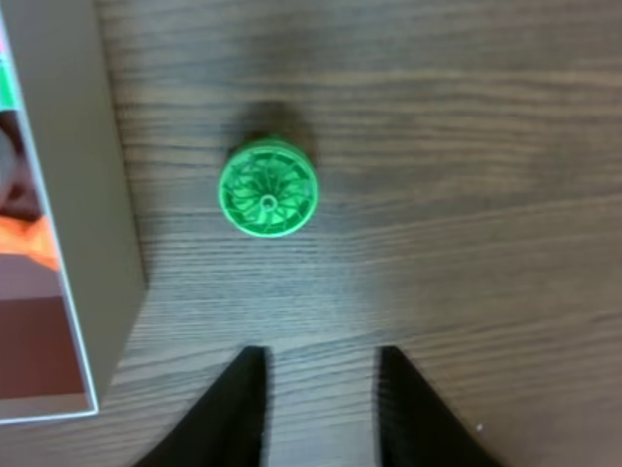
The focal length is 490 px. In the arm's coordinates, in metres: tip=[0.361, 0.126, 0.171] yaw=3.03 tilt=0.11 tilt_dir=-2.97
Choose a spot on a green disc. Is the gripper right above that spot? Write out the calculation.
Green disc: pixel (269, 191)
Spot straight below the gripper: (279, 135)
Offset right in the picture ≈ -0.006 m
Offset up in the picture ≈ -0.026 m
Picture right, in the arm's axes = (cos(yaw), sin(yaw)) = (cos(3.03), sin(3.03)) = (-0.994, 0.111)
Picture up, in the arm's axes = (-sin(yaw), cos(yaw)) = (-0.111, -0.994)
Move = offset right × picture right + offset up × picture up = -0.006 × (-0.994, 0.111) + (-0.026) × (-0.111, -0.994) = (0.009, 0.025) m
Target = tip + move = (0.361, 0.126) + (0.009, 0.025) = (0.370, 0.151) m
Length of the move = √(0.009² + 0.025²) = 0.027 m
Lined up (within 0.02 m)? 0.027 ≥ 0.02, so no
